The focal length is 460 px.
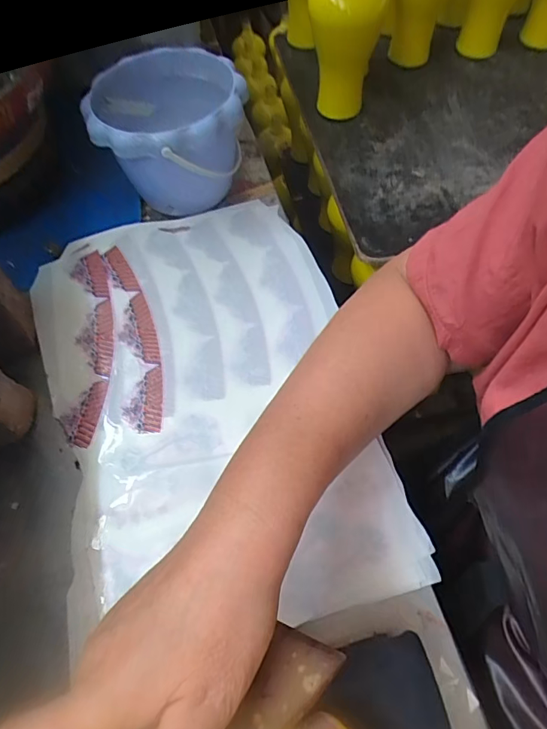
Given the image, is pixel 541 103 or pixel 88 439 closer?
pixel 88 439

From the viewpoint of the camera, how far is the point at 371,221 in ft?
1.983

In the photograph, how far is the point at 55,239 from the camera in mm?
503

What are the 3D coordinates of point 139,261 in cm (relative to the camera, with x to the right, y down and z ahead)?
(-13.3, -10.3, 46.1)

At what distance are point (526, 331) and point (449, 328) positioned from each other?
2.02 inches

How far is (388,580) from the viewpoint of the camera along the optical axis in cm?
32.4

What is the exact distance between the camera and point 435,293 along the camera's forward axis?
0.284 m

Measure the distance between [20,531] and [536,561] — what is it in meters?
0.347

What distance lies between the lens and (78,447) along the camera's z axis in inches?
15.13

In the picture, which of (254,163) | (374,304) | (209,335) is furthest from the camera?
(254,163)

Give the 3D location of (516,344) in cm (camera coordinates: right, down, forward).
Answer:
(13.1, -1.1, 25.0)

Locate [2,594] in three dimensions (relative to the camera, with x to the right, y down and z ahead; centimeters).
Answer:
(-19.1, 16.2, 32.7)

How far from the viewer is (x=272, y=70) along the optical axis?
1.321m

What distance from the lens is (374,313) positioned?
0.965ft

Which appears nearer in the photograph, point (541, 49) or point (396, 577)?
point (396, 577)

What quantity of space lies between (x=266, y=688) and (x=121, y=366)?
0.292m

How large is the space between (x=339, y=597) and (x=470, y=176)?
0.591m

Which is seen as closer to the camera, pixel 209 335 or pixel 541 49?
pixel 209 335

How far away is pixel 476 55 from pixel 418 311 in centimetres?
87.0

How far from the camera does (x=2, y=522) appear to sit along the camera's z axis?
35.8 cm

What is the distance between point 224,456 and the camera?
0.367 metres

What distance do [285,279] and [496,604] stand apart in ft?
1.041

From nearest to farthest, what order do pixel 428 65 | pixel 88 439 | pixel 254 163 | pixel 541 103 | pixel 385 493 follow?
1. pixel 385 493
2. pixel 88 439
3. pixel 254 163
4. pixel 541 103
5. pixel 428 65
